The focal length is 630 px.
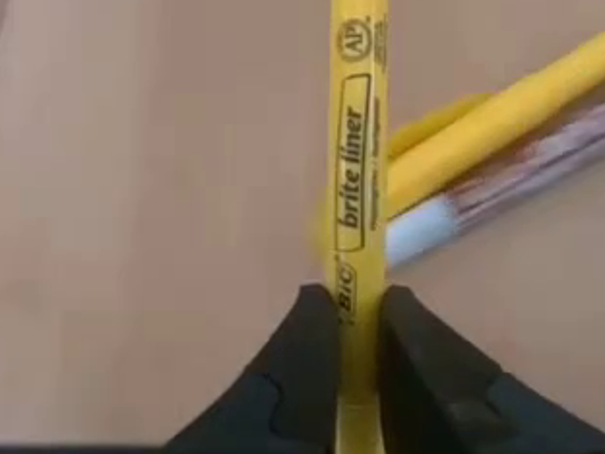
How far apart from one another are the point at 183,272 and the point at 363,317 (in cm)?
7.1

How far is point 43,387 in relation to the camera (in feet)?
0.518

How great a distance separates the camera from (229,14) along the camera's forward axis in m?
0.170

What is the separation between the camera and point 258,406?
0.065 m

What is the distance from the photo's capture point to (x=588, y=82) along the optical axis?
0.143 meters

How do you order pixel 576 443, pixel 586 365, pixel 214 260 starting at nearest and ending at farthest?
1. pixel 576 443
2. pixel 586 365
3. pixel 214 260

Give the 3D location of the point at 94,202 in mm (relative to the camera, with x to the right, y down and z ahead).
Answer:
(-56, -6, 166)

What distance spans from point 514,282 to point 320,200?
0.049 meters

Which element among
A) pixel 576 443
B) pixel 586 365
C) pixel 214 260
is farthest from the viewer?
pixel 214 260

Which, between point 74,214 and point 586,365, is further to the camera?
point 74,214

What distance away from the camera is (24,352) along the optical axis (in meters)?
0.161

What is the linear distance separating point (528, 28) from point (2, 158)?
0.145m

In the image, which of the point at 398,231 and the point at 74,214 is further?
the point at 74,214

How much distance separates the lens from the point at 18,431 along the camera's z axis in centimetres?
15.7

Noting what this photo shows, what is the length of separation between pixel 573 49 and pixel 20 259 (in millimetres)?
151

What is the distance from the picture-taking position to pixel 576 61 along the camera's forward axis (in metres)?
0.143

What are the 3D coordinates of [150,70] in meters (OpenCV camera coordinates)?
(-0.042, -0.043, 0.171)

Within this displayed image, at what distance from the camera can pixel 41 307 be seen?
163 mm

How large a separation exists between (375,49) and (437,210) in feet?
0.175

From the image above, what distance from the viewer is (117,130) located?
6.67 inches

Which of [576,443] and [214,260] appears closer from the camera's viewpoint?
[576,443]

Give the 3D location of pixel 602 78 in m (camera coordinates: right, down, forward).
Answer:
(0.069, -0.034, 0.144)

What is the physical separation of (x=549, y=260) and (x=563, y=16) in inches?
2.40
